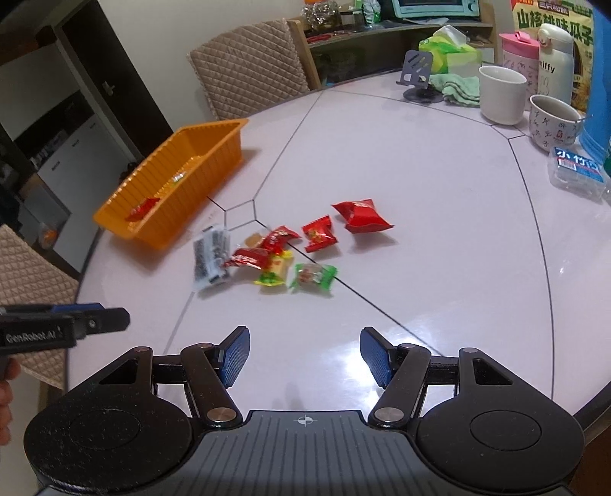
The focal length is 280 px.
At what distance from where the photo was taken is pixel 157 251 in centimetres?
39.8

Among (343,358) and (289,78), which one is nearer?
(343,358)

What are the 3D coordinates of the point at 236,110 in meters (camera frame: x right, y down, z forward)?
(-0.294, -0.658, 1.082)

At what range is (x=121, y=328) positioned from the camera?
185 mm

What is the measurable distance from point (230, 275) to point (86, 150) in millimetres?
2766

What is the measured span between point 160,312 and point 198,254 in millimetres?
89

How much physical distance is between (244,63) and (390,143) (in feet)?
3.040

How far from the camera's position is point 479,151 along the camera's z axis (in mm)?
323

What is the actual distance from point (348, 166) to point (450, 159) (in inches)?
5.61

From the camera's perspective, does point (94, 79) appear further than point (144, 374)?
Yes

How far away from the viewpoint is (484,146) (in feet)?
1.075

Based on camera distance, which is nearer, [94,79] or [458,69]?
[458,69]

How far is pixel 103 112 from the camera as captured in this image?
7.007ft

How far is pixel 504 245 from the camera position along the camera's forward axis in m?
0.238

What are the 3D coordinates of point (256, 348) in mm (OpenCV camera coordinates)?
(-46, 79, 258)

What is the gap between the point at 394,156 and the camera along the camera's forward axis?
362 millimetres

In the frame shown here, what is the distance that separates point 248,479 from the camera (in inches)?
1.52

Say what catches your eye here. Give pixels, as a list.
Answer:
- white flask (555,63)
